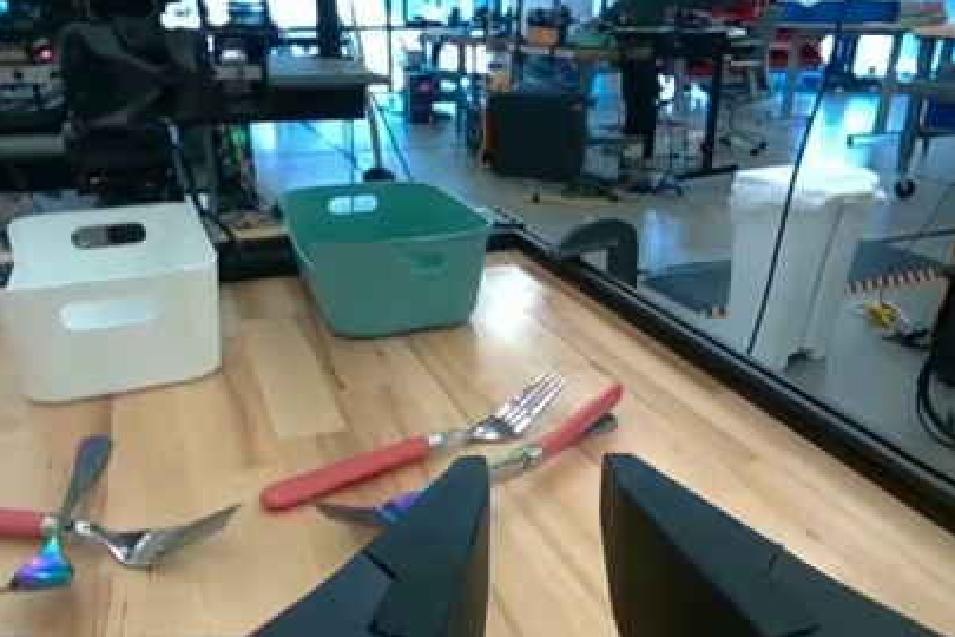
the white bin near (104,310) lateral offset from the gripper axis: 9.7 inches to the left
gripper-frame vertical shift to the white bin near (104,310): 3.4 inches down
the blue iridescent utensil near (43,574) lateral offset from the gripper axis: 7.7 inches to the left
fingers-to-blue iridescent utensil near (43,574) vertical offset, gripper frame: 5.7 inches down
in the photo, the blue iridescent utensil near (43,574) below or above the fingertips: below
